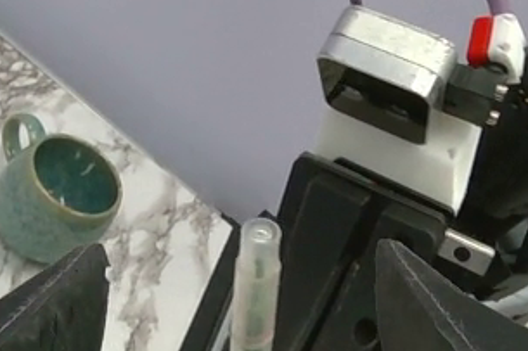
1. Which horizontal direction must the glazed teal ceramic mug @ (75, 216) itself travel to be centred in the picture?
right
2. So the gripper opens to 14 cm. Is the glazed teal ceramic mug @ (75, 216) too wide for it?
no
